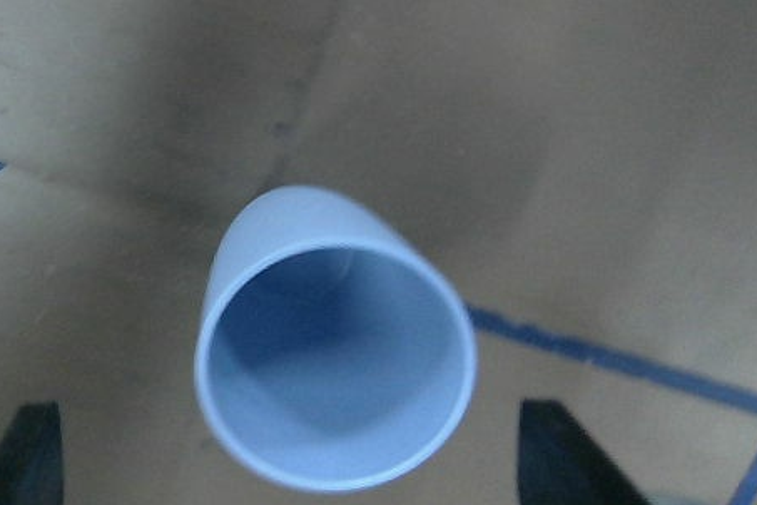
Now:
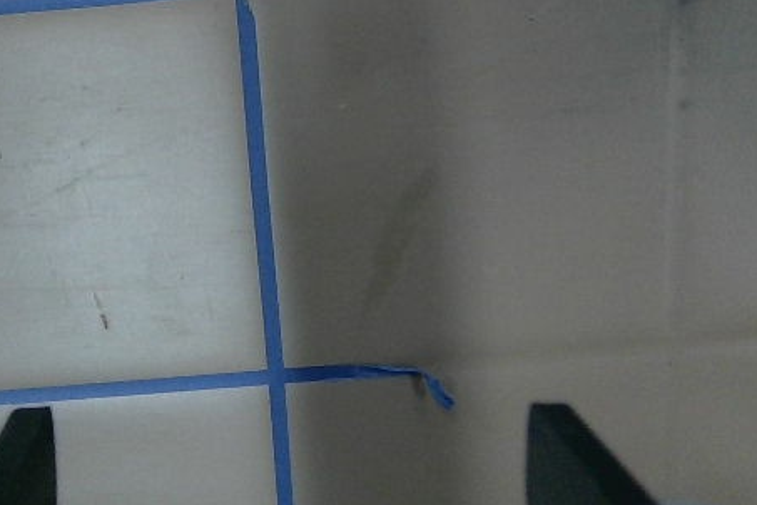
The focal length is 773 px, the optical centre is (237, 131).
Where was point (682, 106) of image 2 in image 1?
[200, 447]
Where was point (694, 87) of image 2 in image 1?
hidden
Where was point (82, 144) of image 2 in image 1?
out of view
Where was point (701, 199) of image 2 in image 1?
out of view
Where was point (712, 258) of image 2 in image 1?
out of view
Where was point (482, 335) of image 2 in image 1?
out of view
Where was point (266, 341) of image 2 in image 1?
out of view
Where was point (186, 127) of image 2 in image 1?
out of view
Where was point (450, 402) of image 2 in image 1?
out of view
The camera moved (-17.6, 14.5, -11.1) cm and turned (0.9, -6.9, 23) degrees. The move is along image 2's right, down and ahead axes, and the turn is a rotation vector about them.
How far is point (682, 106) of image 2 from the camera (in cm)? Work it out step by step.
In image 1: (200, 447)
Lens distortion: small
Corrected for the turn = (200, 447) rotated by (-0.9, 6.9, -23) degrees = (422, 435)
Disparity in y = 435 - 106 = 329 px
Pixels from centre = 435 - 131 = 304 px
Depth = (focal length * move down - pixels from centre * move ahead) / disparity = (773 * 14.5 - 304 * (-11.1)) / 329 = (11208.5 - (-3374.4)) / 329 = 14582.9 / 329 = 44.3 cm
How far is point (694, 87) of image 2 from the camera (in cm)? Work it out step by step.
In image 1: hidden, so can't triangulate
Depth by eye ~ 44.0 cm
